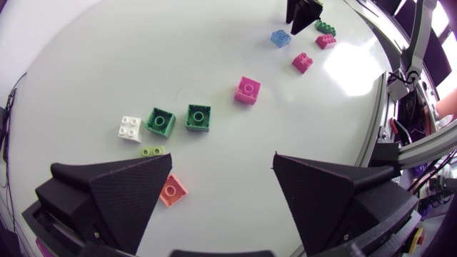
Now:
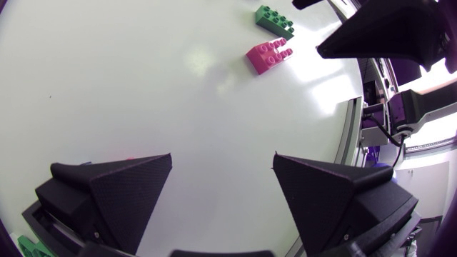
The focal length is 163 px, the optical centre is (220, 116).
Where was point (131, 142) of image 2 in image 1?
[278, 60]
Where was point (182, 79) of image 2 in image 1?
[293, 44]
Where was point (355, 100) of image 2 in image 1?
[382, 74]
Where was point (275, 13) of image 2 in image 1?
[324, 23]
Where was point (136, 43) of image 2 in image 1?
[270, 29]
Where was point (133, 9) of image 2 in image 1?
[262, 16]
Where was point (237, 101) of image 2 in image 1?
[316, 56]
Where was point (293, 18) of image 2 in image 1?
[335, 27]
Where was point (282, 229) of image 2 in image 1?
[351, 128]
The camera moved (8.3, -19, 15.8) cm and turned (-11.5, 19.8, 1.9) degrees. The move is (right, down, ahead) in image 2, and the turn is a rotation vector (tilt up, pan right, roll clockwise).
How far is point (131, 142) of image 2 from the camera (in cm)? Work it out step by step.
Same point in image 1: (278, 60)
Lens distortion: too large to triangulate
Depth ~ 12.2 cm
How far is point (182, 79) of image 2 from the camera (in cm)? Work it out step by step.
Same point in image 1: (293, 44)
Lens distortion: too large to triangulate
Depth ~ 15.0 cm
